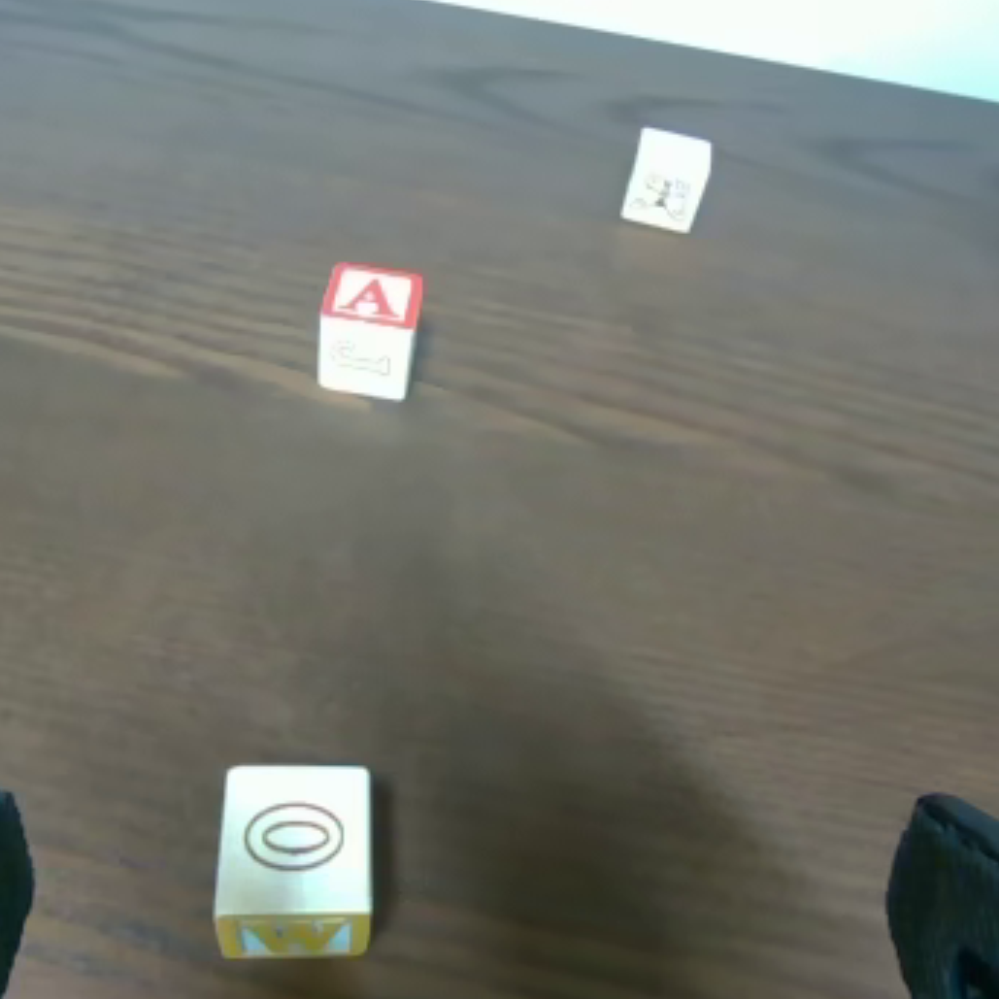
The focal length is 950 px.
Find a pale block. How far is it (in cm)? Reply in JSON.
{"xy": [668, 176], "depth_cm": 39.4}
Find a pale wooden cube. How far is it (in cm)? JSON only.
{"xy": [371, 301], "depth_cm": 29.7}
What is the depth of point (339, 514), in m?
0.281
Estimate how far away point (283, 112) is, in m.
0.435
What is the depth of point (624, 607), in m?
0.273
